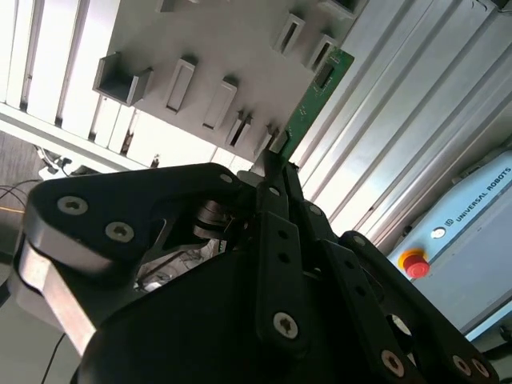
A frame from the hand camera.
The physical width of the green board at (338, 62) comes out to 12 mm.
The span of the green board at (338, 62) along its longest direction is 58 mm.
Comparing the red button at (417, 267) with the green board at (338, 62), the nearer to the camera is the green board.
